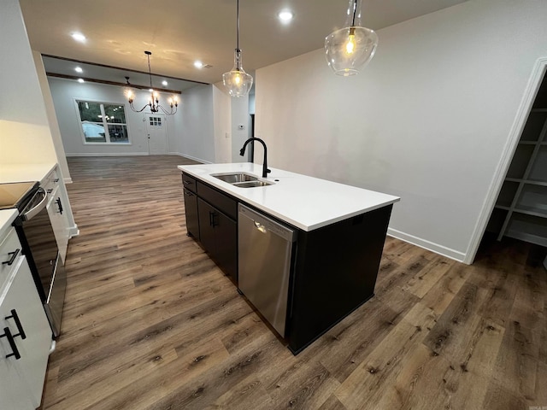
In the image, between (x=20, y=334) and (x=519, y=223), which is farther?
(x=519, y=223)

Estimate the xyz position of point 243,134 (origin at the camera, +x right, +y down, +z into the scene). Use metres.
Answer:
(-0.93, -2.15, 6.91)

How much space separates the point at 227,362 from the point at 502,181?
288 cm

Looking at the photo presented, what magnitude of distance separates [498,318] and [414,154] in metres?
1.75

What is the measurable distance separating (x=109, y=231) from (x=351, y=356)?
10.1 feet

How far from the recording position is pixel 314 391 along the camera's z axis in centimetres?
124

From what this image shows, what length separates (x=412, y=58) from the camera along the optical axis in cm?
258

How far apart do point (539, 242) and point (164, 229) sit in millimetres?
4979

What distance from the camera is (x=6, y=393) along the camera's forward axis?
824mm

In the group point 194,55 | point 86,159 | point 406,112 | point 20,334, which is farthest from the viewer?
point 86,159

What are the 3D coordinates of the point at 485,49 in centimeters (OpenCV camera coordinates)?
(198, -146, 212)

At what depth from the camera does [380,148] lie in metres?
2.97

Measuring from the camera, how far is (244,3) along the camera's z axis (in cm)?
234

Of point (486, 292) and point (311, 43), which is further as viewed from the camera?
point (311, 43)

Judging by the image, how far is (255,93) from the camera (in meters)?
4.98

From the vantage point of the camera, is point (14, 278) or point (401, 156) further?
point (401, 156)

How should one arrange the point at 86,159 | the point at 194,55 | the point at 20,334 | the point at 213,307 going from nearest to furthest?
the point at 20,334 → the point at 213,307 → the point at 194,55 → the point at 86,159

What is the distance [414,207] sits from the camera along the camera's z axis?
9.20ft

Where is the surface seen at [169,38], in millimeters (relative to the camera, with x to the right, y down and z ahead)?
(-1528, -2446, 3336)

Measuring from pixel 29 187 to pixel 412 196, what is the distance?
3545 mm

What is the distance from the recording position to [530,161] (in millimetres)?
2850

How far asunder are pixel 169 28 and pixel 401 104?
10.2 feet

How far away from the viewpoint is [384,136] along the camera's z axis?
2.91 meters
